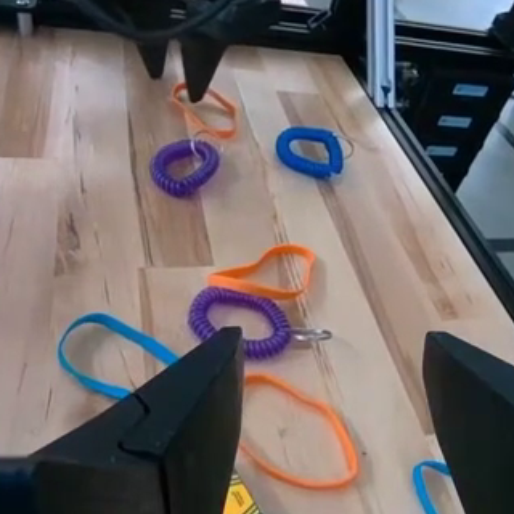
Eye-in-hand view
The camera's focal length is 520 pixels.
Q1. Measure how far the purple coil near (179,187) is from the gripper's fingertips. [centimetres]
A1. 25.8

